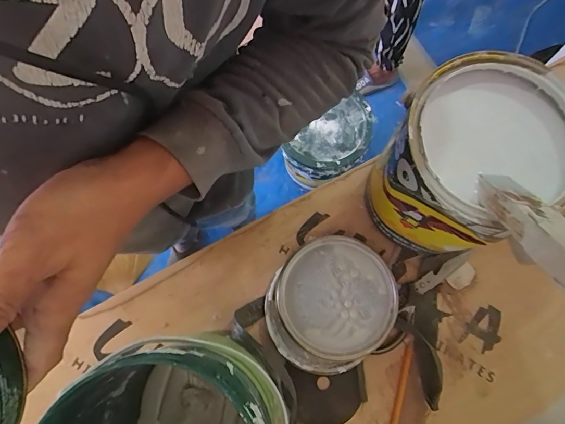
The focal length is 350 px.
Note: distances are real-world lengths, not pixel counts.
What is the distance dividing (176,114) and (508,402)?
1.656ft

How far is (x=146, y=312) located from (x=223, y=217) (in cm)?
22.4

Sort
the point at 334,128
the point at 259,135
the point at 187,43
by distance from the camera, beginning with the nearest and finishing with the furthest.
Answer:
1. the point at 187,43
2. the point at 259,135
3. the point at 334,128

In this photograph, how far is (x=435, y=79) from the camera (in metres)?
0.309

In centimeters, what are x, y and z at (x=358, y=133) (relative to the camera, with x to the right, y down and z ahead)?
(24.1, -24.7, 108.8)

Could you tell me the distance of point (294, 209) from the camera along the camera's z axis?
0.499m

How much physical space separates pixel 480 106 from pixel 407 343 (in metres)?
0.300

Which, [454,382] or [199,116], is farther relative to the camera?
[454,382]

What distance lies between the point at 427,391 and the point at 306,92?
15.18 inches

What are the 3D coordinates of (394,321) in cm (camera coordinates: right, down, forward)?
(14.1, 13.7, 43.1)

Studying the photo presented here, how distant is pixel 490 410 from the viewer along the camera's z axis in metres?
0.426

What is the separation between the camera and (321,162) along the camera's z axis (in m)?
1.073

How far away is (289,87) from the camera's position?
0.277 meters

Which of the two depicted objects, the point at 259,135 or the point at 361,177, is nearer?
the point at 259,135

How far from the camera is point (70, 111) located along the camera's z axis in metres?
0.217

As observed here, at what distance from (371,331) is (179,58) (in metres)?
0.369

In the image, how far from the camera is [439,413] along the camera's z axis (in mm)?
432

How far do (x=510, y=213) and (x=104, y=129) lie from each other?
29.2 centimetres

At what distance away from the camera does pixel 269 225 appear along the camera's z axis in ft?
1.615

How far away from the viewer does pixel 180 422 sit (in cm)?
40.4

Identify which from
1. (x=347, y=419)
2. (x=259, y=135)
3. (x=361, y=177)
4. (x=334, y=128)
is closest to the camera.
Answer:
(x=259, y=135)

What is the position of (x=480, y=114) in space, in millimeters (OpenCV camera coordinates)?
(184, -90, 315)

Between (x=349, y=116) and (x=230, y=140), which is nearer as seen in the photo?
(x=230, y=140)
